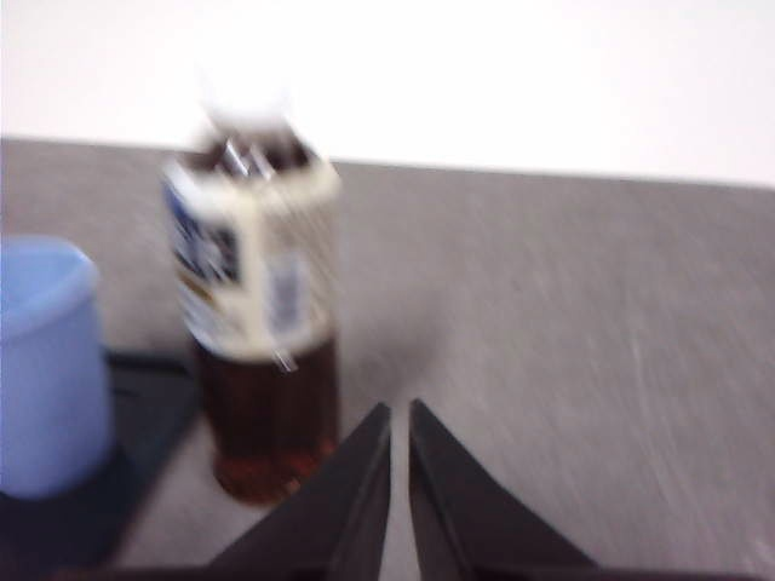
**How far back from the lens is the dark tray @ (70,529) in mm?**
249 millimeters.

**Planning a pinch grasp: is the dark tea bottle @ (251,200) narrower than the 100 millimeters finger gap? Answer yes or no.**
Yes.

**What's the range from the camera to the dark tea bottle @ (251,200) in mm?**
182 millimeters.

**how far between the dark tray @ (70,529) and the dark tea bottle @ (251,200)
Give it in mm.**
184 millimeters.

